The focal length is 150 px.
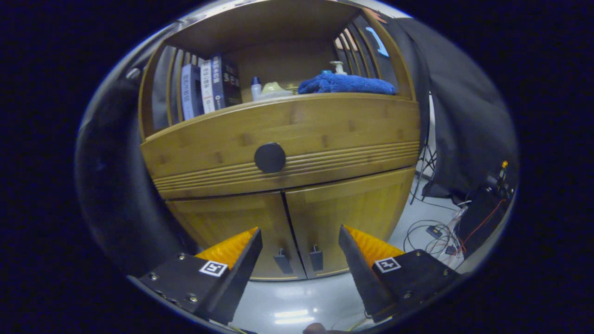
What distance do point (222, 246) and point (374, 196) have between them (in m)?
0.272

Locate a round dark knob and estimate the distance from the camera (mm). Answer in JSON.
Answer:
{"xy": [269, 158], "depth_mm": 190}

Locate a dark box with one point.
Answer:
(463, 222)

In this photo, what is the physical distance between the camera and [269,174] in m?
0.224

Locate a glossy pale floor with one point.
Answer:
(297, 301)

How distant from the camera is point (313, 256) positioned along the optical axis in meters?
0.322

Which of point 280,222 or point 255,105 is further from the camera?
point 280,222

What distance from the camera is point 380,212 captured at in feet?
0.979

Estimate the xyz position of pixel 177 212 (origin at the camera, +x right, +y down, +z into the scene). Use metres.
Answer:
(-0.285, 0.104, 0.254)

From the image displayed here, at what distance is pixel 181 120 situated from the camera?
0.301 meters

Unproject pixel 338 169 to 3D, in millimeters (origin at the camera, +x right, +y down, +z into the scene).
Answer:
(59, -8, 230)

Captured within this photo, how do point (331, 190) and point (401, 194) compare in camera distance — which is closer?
point (331, 190)

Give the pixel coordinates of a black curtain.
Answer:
(463, 116)

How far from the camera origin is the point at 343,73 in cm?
38.2

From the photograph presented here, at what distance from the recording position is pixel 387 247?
0.092 meters

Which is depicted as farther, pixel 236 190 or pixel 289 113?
pixel 236 190

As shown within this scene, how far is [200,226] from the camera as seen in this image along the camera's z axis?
0.276 metres

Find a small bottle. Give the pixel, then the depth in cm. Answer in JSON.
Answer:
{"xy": [255, 87], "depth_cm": 37.6}

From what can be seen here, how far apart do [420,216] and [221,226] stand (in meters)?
1.145

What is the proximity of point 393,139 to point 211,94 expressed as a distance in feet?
1.496

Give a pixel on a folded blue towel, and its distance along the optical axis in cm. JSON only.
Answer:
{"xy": [345, 84], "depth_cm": 21.1}

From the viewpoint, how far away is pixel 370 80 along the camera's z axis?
219mm

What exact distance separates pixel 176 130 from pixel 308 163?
0.738 ft
